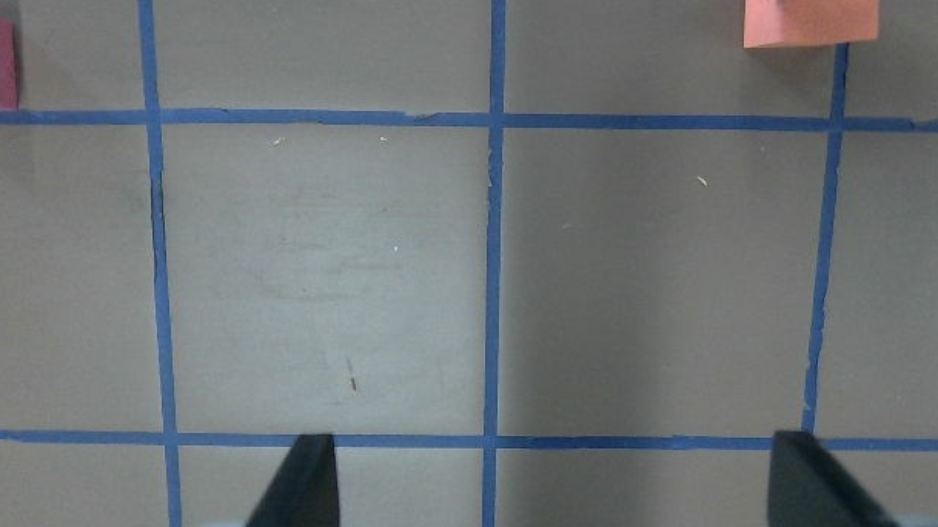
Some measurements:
Measured along the approach axis, the fingertips are short of the orange block seen at column 829, row 11 by 31.4 cm.
Relative to where the jaws point in the wrist view, the orange block seen at column 829, row 11 is 13.5 cm up.
Measured sideways from the fingers, the position of the orange block seen at column 829, row 11 is 18.0 cm right.
